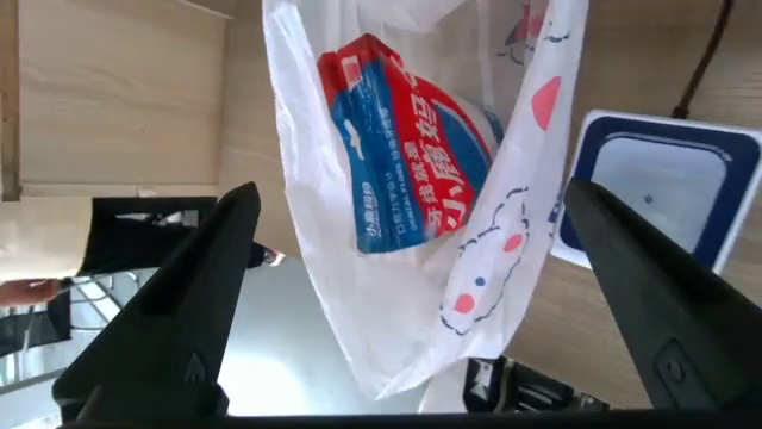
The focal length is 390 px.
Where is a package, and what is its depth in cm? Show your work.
Position in the image: (405, 142)
Edges: (401, 59), (440, 235)
Apparent size = sqrt((440 - 401)^2 + (235 - 59)^2) = 180 px
Real size: about 13.5 cm
Distance from the camera = focal length * real size / apparent size = 390 * 13.5 / 180 = 29.2 cm
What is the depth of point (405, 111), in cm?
27.4
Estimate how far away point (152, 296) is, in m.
0.080
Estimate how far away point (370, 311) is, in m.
0.303
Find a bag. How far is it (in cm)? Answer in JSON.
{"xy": [523, 249], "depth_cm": 24.4}
